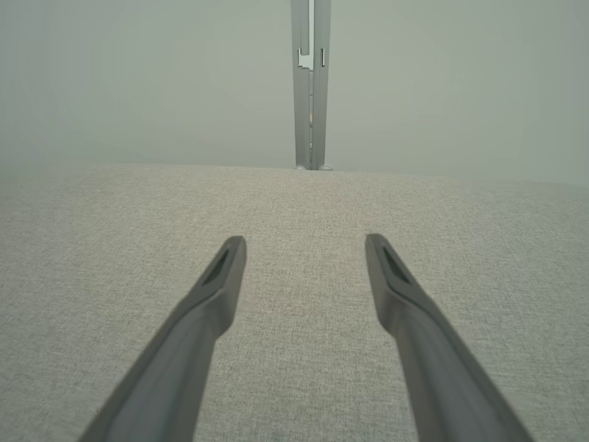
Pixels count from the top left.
The 3D distance between the spot at pixel 272,67 and the spot at pixel 496,26 comes to 17.6 in.
Taking depth into account, the spot at pixel 192,166 and the spot at pixel 394,399 are 16.6 in apart.
Between the spot at pixel 265,180 and the spot at pixel 486,41, the distance is 21.1 in.
In this photo, of the spot at pixel 265,180 and the spot at pixel 486,41, the more distant one is the spot at pixel 486,41.
Between the spot at pixel 394,399 and the spot at pixel 272,67, the one lying at greater depth is the spot at pixel 272,67.
